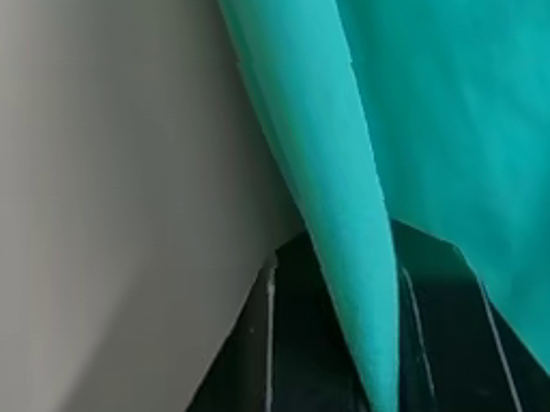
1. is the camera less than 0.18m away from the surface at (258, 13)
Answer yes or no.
Yes
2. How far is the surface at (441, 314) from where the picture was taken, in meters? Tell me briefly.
In camera coordinates, the surface at (441, 314) has a depth of 0.068m.
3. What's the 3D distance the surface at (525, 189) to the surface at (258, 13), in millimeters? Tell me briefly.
The direct distance between the surface at (525, 189) and the surface at (258, 13) works out to 38mm.
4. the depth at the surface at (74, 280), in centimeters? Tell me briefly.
The camera sees the surface at (74, 280) at a depth of 8.9cm.
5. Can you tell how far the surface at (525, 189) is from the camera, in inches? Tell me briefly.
The surface at (525, 189) is at a depth of 3.7in.
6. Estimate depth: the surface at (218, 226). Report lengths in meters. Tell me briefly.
Measured from the camera, the surface at (218, 226) is 0.097m away.
